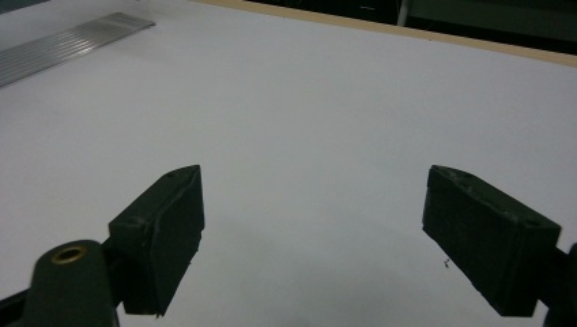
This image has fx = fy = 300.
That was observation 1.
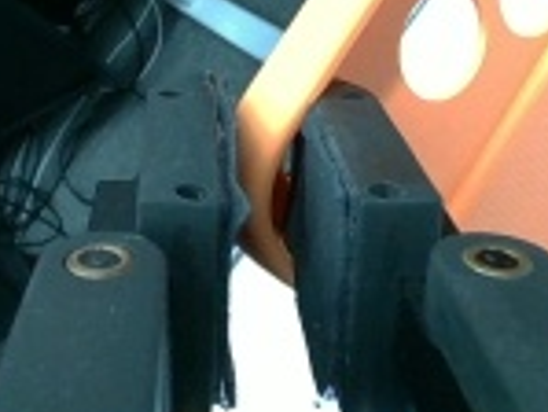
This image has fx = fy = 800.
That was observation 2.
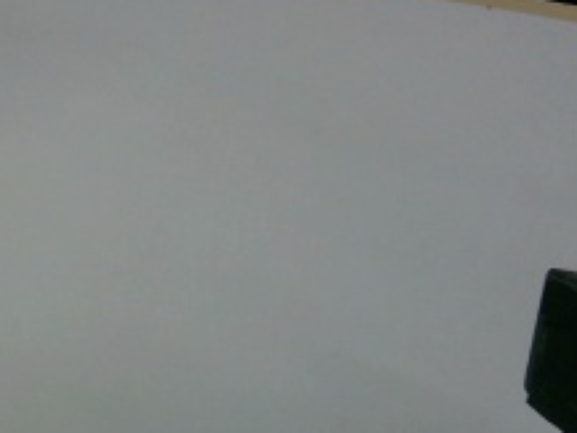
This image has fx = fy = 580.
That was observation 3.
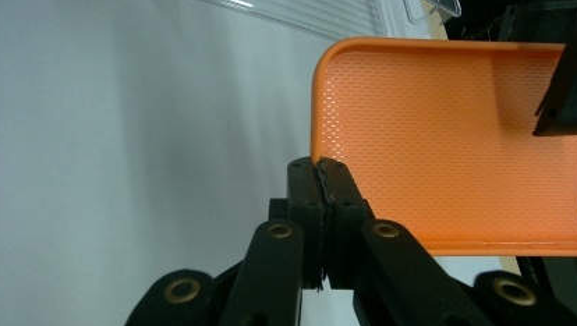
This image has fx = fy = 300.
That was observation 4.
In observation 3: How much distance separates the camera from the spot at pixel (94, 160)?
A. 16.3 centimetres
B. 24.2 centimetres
B
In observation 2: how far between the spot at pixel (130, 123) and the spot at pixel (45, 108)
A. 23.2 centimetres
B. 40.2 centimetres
A
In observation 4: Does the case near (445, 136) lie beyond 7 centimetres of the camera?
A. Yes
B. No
A
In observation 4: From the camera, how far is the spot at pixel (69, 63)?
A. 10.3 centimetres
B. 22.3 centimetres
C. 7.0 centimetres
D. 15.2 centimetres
D
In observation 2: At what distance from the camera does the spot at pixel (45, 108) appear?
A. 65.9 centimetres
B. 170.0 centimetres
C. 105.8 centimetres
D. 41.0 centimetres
B
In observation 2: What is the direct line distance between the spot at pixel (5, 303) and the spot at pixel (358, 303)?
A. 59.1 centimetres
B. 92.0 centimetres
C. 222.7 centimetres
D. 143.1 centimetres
D
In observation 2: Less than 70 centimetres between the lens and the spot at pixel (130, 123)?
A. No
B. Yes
A
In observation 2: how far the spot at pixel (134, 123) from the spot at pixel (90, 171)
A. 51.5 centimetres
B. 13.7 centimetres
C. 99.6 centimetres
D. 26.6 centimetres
B
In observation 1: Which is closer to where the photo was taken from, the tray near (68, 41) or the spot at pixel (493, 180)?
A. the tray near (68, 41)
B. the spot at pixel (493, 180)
B
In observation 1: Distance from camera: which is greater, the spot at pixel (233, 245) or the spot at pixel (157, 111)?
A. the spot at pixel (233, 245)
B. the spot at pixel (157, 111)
B
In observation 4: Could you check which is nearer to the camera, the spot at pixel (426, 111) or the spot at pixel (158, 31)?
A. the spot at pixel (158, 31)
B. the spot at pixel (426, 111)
B
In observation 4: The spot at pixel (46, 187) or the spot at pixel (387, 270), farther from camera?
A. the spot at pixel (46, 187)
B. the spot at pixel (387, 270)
A
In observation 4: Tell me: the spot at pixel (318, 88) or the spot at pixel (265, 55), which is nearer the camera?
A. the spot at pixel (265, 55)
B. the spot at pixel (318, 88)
B
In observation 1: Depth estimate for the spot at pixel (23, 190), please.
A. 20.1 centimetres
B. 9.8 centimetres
A
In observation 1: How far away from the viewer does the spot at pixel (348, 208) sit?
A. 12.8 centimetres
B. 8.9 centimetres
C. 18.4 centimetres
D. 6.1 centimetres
C
